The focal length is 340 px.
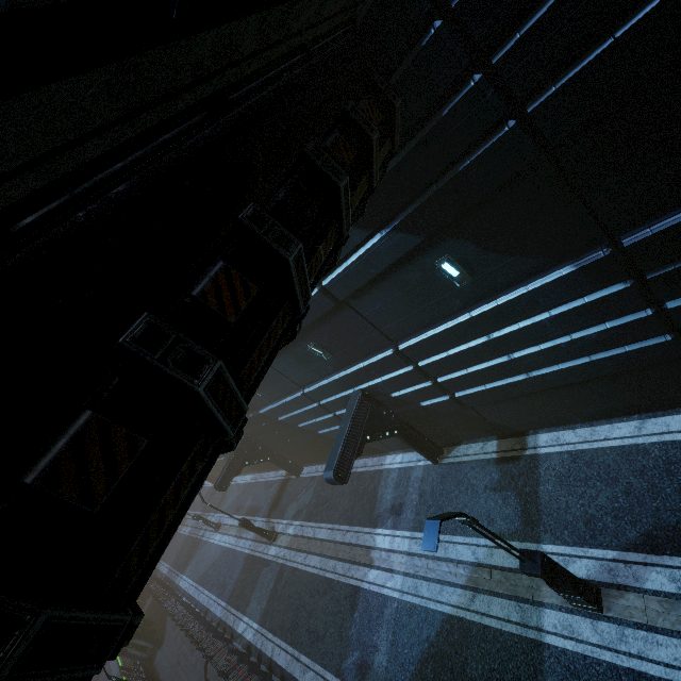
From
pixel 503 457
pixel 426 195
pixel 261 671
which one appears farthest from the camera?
pixel 261 671

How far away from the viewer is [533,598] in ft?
30.1

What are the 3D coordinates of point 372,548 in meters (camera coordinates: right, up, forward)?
(1.39, -8.93, 14.61)

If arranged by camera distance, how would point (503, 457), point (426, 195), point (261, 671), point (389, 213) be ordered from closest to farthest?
point (426, 195), point (389, 213), point (503, 457), point (261, 671)

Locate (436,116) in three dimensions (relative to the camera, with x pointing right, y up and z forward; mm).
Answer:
(1677, 3901, 5930)

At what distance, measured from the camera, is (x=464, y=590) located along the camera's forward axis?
1071 cm

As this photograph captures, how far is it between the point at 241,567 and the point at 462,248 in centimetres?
2408

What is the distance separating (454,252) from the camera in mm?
7934

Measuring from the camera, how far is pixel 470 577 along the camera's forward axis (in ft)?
35.2

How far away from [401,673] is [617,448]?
374 inches

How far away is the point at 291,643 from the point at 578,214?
19.0 metres

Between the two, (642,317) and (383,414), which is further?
(383,414)

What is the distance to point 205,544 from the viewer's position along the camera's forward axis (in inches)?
1150

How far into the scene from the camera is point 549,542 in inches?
381

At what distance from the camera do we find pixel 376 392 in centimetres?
1323

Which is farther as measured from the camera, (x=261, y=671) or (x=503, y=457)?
(x=261, y=671)

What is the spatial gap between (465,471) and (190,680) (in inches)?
784

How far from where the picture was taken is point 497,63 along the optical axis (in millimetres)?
5129

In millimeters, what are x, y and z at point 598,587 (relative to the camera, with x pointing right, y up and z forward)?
(6205, -5949, 8188)

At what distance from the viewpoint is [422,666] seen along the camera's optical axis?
10266 mm

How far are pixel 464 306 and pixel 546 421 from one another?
220 inches

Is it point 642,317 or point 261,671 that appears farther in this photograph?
point 261,671

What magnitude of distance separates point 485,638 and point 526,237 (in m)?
10.7
